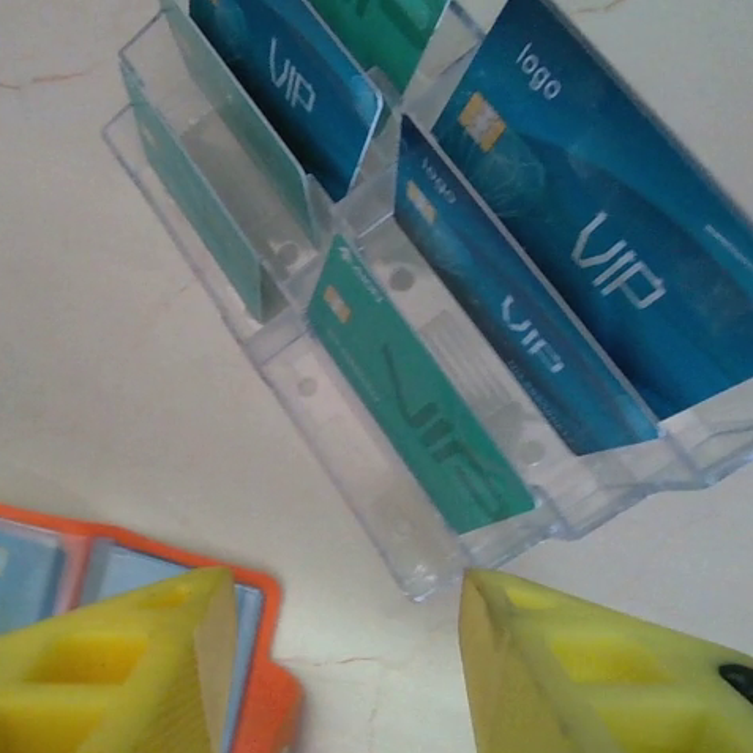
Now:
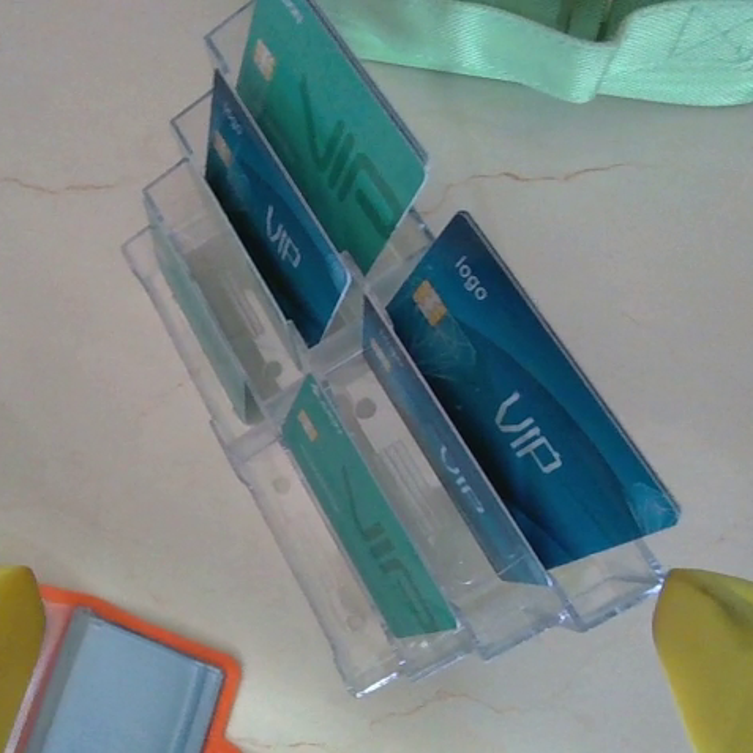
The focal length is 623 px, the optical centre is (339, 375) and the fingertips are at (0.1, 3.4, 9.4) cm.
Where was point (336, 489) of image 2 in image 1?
[375, 375]
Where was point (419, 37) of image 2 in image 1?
out of view
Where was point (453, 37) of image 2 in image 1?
out of view
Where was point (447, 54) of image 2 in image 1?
out of view
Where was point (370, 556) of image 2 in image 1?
[420, 445]
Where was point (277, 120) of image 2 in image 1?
out of view
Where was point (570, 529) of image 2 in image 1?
[675, 374]
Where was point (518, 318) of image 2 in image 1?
[604, 107]
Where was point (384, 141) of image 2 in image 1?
out of view
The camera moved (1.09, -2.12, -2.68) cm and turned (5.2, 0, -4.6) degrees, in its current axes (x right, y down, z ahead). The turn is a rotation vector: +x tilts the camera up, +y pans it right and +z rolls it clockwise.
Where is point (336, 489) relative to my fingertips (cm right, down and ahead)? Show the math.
Same point in image 1: (375, 375)
Lens distortion: small
With the camera's turn undone = (375, 375) rotated by (-5.2, 0, 4.6) degrees = (373, 435)
Disparity in y = 435 - 489 = -54 px
Pixels from centre = 435 - 375 = 60 px
Depth = (focal length * move down - pixels from centre * move ahead) / disparity = (623 * (-2.12) - 60 * (-2.68)) / (-54) = (-1320.76 - (-160.8)) / (-54) = -1159.96 / (-54) = 21.5 cm
Right of the camera = (x - centre x) * depth / focal length = (336 - 339) * 21.5 / 623 = -0.1 cm
Down from the camera = (y - centre y) * depth / focal length = (489 - 375) * 21.5 / 623 = 3.9 cm
Offset = (right, down, depth) - fingertips = (-0.1, 3.9, 21.5) - (0.1, 3.4, 9.4) = (-0.2, 0.5, 12.1) cm
If I closed now, would that point be between the fingertips? no
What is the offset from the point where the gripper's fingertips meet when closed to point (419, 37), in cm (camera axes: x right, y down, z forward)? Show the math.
Same point in image 1: out of view, so can't triangulate
Depth by eye: about 25.0 cm
Right of the camera = (x - centre x) * depth / focal length = (419 - 339) * 25.0 / 623 = 3.2 cm
Down from the camera = (y - centre y) * depth / focal length = (37 - 375) * 25.0 / 623 = -13.6 cm
Offset = (right, down, depth) - fingertips = (3.2, -13.6, 25.0) - (0.1, 3.4, 9.4) = (3.1, -17.0, 15.6) cm
If I closed now, would that point be between the fingertips? no
